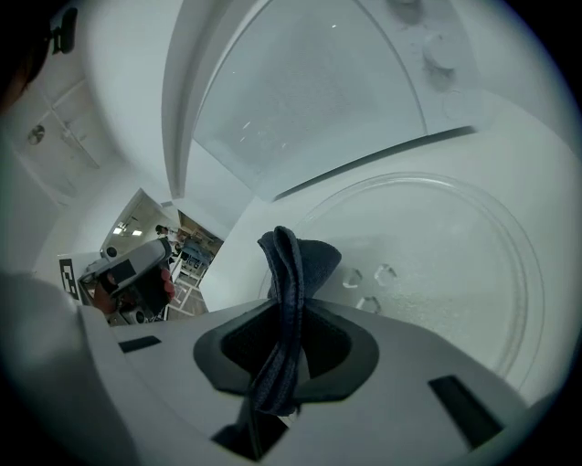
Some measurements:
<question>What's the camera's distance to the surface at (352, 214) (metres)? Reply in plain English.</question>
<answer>The estimated depth of the surface at (352, 214) from the camera is 0.163 m.</answer>
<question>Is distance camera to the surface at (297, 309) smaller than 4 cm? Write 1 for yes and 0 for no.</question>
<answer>0</answer>
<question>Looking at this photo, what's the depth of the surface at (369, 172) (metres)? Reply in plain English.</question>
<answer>The surface at (369, 172) appears at a camera distance of 0.182 m.</answer>
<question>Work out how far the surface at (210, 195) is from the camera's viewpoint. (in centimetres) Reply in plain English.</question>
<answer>From the lens, the surface at (210, 195) is about 147.8 cm away.</answer>
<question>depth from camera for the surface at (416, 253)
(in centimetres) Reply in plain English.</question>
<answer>The depth of the surface at (416, 253) is 9.1 cm.</answer>
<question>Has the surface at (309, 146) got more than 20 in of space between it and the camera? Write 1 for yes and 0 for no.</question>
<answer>0</answer>
